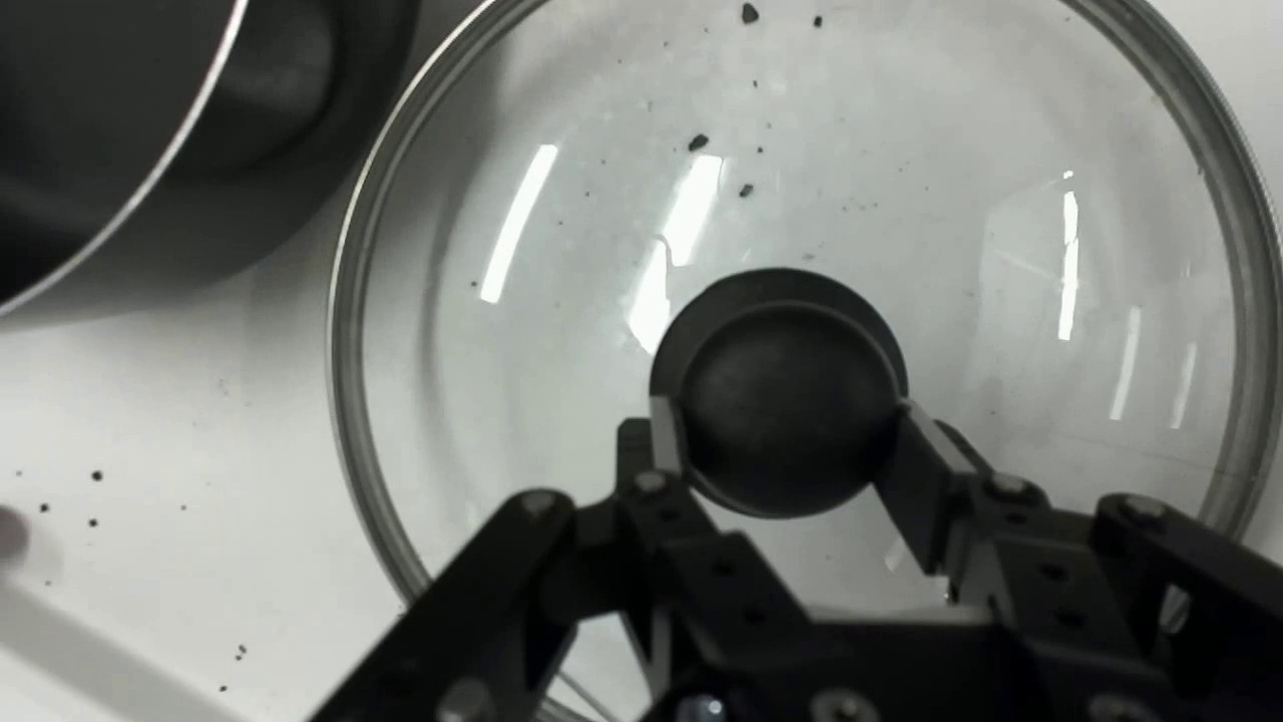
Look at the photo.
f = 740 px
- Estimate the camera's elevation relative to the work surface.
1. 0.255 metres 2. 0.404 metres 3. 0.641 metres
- 1.
